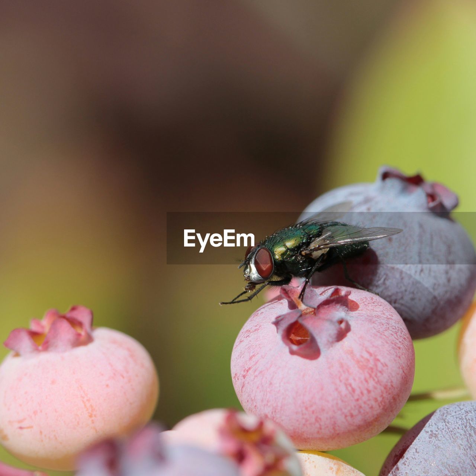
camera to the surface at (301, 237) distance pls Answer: I'd estimate 6.8 centimetres.
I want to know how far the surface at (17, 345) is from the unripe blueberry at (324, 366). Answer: Close to 2.5 centimetres.
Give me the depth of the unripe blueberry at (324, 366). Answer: About 5.4 centimetres.
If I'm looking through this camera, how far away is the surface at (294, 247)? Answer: 6.8 centimetres, roughly.
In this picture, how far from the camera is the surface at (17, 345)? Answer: It's 6.3 centimetres away.
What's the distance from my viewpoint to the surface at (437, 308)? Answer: It's roughly 6.8 centimetres from the lens.
